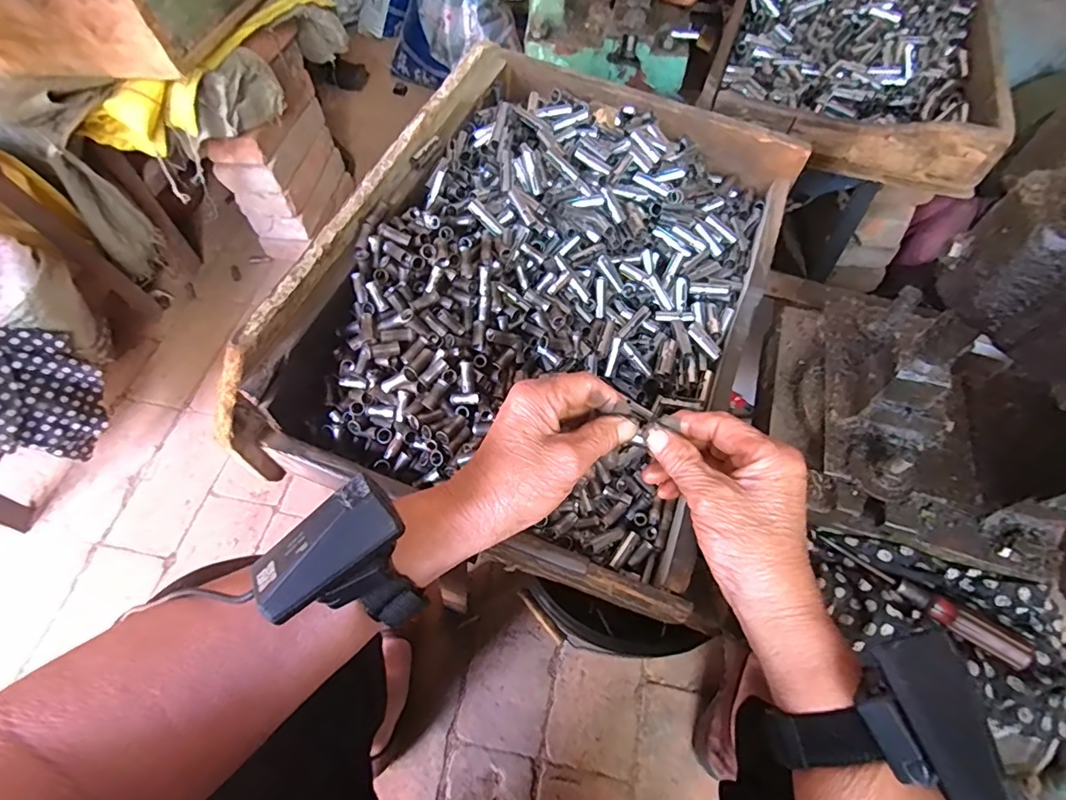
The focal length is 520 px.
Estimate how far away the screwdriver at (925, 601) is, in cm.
40.1
